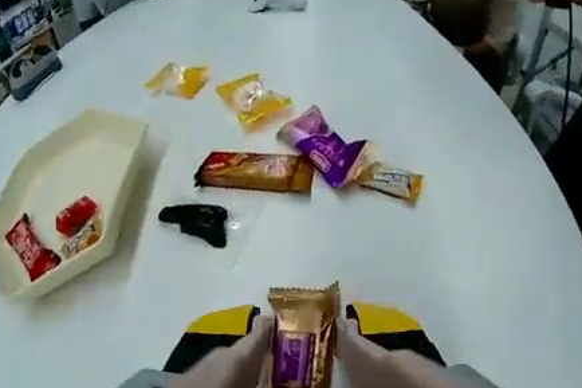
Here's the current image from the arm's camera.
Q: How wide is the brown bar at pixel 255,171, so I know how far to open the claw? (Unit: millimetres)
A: ~27 millimetres
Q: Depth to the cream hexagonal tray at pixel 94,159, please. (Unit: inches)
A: ~9.3 inches
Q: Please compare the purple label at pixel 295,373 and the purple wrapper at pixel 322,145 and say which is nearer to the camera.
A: the purple label
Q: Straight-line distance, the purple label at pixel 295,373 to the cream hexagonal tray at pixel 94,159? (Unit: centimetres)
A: ~26.8 centimetres
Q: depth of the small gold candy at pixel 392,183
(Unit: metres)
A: ~0.186 metres
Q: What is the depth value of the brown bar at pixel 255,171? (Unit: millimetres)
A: ~198 millimetres
